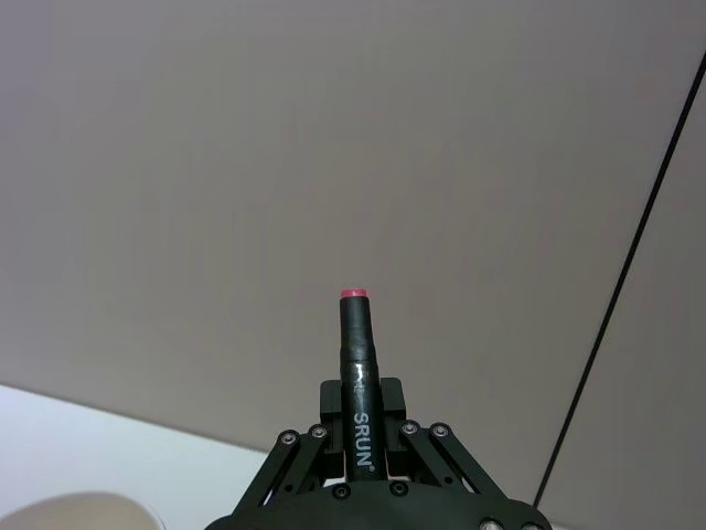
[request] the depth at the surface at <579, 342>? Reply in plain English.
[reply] Measured from the camera, the surface at <579, 342> is 12.2 in away.
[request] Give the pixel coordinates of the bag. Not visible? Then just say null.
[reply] null
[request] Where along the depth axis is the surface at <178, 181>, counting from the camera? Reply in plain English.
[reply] Judging by eye, the surface at <178, 181> is 12.7 in from the camera.
